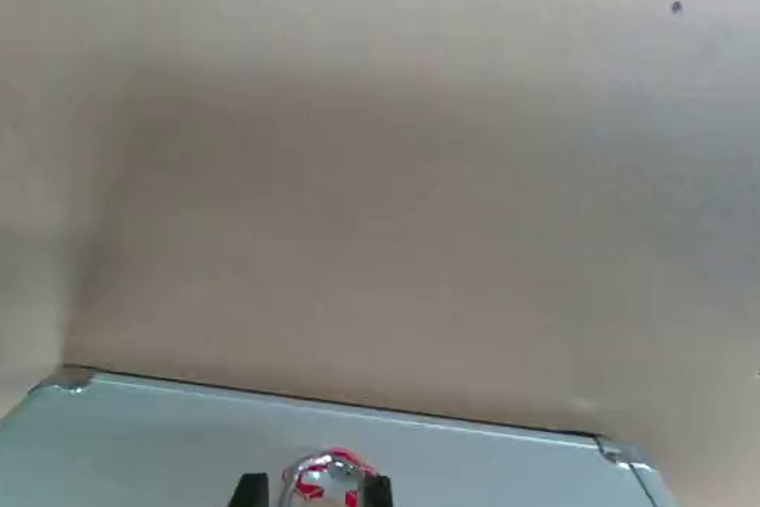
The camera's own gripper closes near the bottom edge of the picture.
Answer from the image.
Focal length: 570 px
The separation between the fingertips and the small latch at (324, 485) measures one inch.
